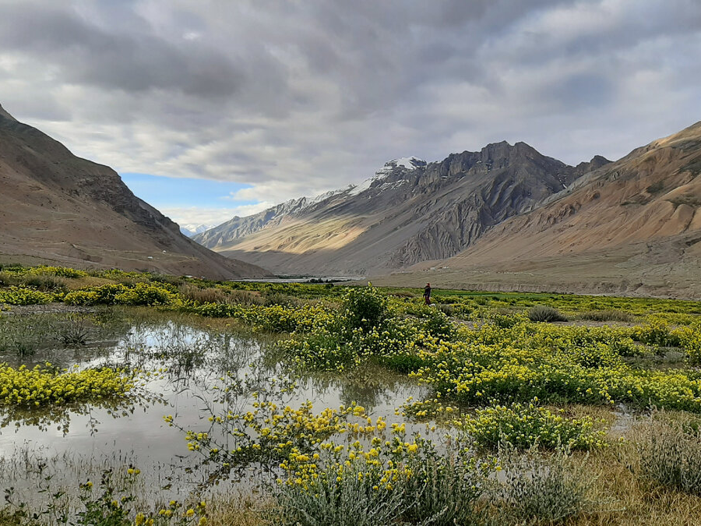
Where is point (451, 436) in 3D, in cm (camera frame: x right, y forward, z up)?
(142, 656, -243)

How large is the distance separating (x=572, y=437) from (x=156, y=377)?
760cm

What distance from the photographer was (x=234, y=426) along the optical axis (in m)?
7.08

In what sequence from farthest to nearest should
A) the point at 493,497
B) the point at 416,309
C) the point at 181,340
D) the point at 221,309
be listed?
the point at 416,309 > the point at 221,309 > the point at 181,340 > the point at 493,497

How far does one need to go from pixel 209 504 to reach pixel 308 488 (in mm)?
1197

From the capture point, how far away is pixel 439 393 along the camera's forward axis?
27.8ft

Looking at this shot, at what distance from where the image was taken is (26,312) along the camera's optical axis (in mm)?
16550

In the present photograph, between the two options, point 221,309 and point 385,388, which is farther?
point 221,309

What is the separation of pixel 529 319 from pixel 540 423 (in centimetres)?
1673

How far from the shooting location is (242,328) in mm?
16046

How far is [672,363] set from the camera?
1316 centimetres

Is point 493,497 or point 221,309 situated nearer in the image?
point 493,497

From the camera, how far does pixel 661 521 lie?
4.28 meters

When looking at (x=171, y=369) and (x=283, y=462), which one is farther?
(x=171, y=369)

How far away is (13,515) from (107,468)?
120 centimetres

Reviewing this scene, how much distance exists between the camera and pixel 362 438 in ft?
21.9

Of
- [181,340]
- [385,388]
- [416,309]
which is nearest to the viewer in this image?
[385,388]

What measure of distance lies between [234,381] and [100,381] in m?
2.31

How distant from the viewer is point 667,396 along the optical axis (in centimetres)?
845

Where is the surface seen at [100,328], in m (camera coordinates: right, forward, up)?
(-7.46, 14.60, -1.97)

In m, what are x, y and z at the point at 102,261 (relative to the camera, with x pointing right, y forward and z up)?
(-37.63, 74.11, 0.20)

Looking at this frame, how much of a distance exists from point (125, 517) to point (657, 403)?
8504 mm

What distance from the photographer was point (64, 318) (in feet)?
52.3
